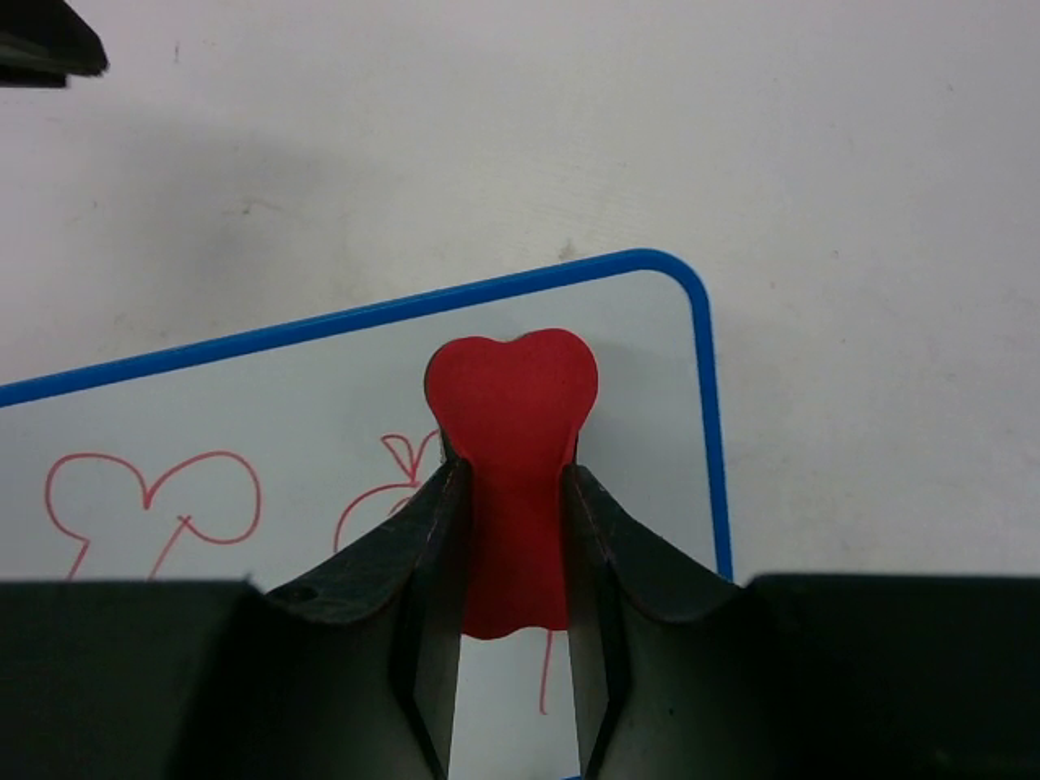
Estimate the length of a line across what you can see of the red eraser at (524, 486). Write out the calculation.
Actual size ≈ 6.5 cm
Opposite edges: (506, 342), (542, 626)
Size in the image = √((542 − 506)² + (626 − 342)²) = 286 px
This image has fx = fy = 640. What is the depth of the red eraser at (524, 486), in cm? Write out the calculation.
Depth = focal length × actual size / size in the image = 640 × 6.5 / 286 = 14.5 cm
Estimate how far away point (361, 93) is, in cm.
39.0
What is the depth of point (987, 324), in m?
0.322
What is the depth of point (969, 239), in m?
0.335
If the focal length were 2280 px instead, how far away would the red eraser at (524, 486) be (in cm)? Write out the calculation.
Depth = focal length × actual size / size in the image = 2280 × 6.5 / 286 = 51.8 cm
